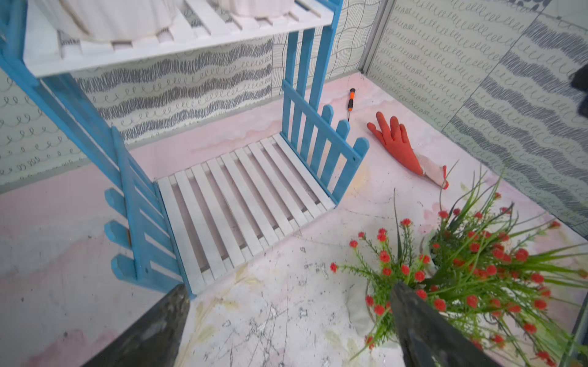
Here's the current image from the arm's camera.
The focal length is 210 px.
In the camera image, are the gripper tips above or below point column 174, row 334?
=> Above.
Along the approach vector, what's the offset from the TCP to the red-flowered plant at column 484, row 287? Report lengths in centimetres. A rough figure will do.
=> 7 centimetres.
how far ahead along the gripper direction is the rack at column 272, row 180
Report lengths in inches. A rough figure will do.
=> 12 inches.
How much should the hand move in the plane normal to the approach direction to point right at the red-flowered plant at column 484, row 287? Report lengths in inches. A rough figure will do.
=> Right: 7 inches; down: 4 inches.
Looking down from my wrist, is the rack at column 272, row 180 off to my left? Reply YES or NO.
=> YES.
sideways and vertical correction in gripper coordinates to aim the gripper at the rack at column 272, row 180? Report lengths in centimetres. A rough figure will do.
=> Left: 4 centimetres; down: 10 centimetres.
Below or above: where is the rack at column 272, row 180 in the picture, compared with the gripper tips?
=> Above.
